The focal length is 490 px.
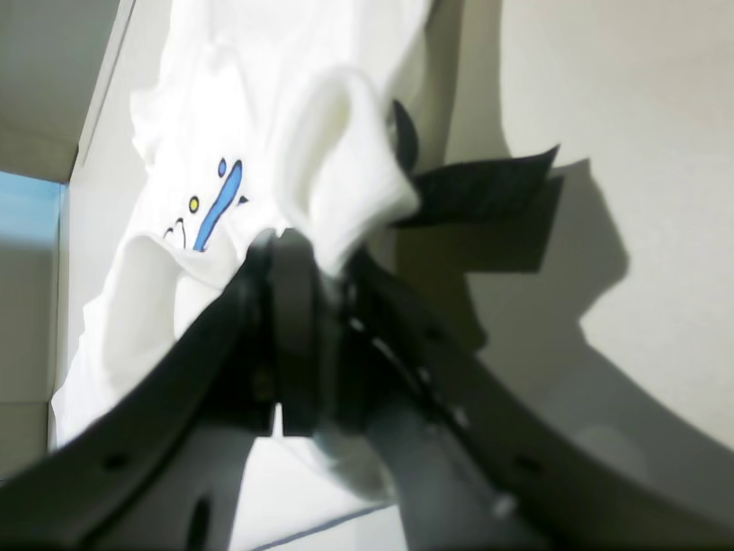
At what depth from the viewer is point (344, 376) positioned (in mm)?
101

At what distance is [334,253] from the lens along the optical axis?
103mm

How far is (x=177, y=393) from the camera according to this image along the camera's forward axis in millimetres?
69

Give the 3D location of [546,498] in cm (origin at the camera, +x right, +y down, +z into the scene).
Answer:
(1.9, 2.4, 5.4)

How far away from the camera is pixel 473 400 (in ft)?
0.23

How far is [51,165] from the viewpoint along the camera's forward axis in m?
0.64

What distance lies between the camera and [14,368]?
0.65 metres

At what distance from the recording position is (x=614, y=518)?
5.1 cm

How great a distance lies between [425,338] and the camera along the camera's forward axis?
0.08 m

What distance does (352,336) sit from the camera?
3.96 inches
